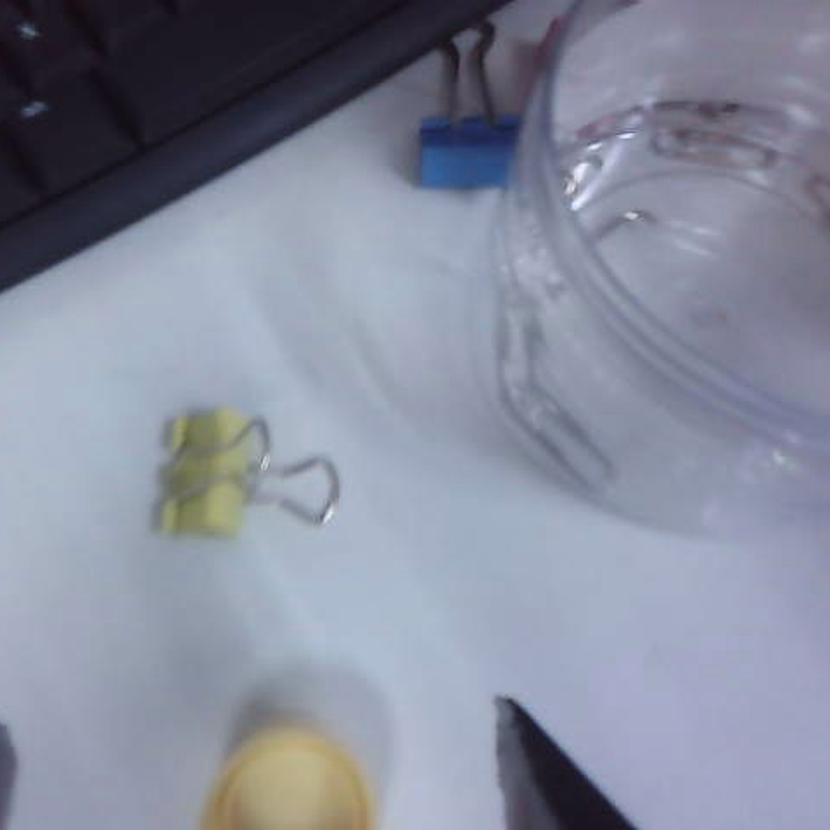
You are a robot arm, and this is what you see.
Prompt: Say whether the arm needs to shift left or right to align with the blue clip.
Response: right

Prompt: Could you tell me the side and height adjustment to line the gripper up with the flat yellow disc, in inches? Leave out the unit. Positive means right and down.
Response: 0.1, 2.2

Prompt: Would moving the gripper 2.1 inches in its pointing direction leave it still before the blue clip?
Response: yes

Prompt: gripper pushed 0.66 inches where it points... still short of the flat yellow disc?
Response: yes

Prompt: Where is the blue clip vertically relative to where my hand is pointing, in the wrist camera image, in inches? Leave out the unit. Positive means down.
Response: -1.7

